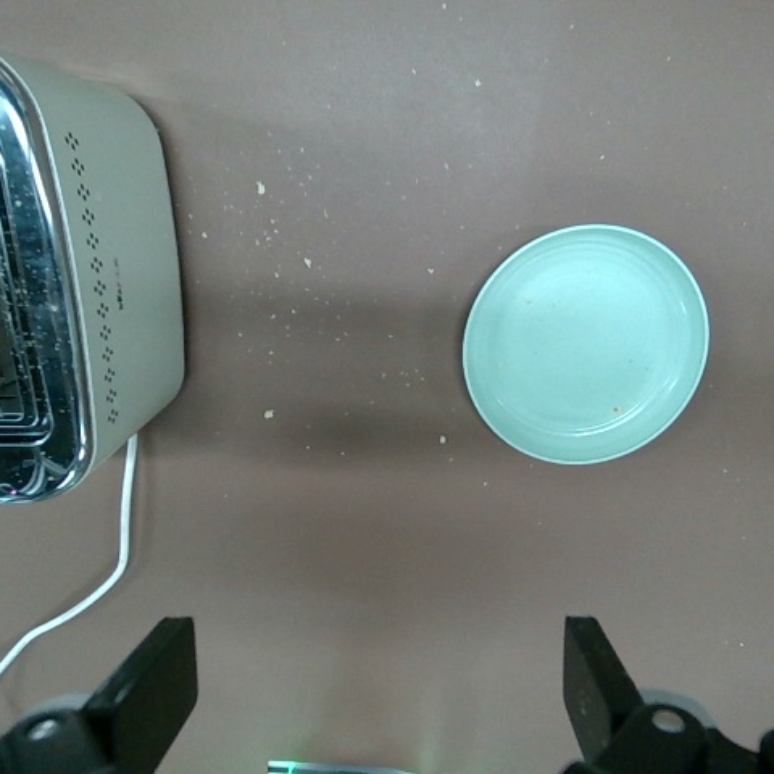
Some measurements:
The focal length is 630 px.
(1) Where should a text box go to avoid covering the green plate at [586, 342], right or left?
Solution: left
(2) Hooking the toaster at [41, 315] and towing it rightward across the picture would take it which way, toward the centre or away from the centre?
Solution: toward the centre
